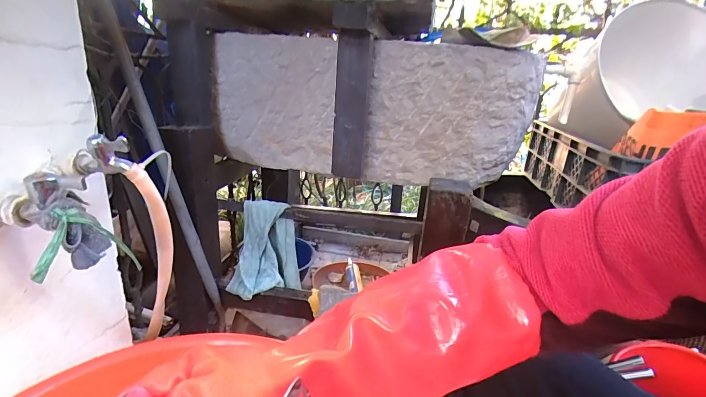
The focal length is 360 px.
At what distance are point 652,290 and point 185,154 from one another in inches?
32.45

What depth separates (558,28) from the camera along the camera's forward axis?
124.2cm

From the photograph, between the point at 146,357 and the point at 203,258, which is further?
the point at 203,258

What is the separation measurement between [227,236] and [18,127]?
1060 millimetres

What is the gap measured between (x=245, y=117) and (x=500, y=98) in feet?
1.97

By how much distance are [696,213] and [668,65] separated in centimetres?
100.4

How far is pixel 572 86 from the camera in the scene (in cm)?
86.4

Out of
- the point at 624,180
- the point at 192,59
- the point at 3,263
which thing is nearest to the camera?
the point at 624,180

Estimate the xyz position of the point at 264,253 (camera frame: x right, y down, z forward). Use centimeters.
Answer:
(-22.6, 14.1, 91.7)

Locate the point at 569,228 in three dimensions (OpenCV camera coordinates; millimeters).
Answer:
(157, 22, 259)

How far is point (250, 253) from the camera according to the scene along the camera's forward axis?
90.9 centimetres

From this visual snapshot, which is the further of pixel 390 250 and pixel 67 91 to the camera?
pixel 390 250

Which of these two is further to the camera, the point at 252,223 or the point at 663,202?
the point at 252,223

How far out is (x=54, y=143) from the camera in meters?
0.51

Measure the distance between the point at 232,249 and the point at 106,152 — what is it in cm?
99.3

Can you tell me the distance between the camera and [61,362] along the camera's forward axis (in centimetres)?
58.1

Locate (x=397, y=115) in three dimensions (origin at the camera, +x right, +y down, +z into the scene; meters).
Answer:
(0.103, -0.189, 0.820)

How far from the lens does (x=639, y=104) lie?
3.324 ft

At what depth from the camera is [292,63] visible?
2.729 feet

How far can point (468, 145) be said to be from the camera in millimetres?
820

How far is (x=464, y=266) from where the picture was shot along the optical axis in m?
0.31

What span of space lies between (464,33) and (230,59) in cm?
55.9

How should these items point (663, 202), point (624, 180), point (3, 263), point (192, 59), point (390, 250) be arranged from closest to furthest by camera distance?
point (663, 202) < point (624, 180) < point (3, 263) < point (192, 59) < point (390, 250)
